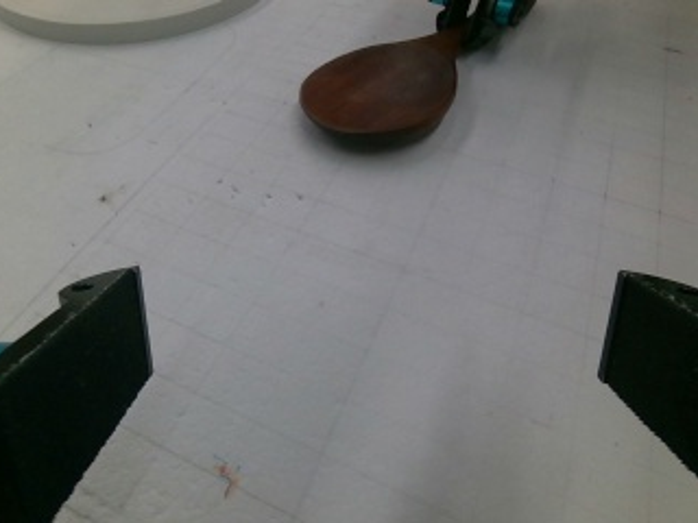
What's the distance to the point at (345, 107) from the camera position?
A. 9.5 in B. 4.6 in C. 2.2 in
A
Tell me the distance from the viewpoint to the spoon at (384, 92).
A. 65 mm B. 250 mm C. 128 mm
B
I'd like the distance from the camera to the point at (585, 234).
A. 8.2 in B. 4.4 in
A
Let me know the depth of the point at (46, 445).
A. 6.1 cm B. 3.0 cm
A
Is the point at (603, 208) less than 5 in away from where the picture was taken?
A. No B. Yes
A
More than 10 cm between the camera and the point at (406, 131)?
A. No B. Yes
B
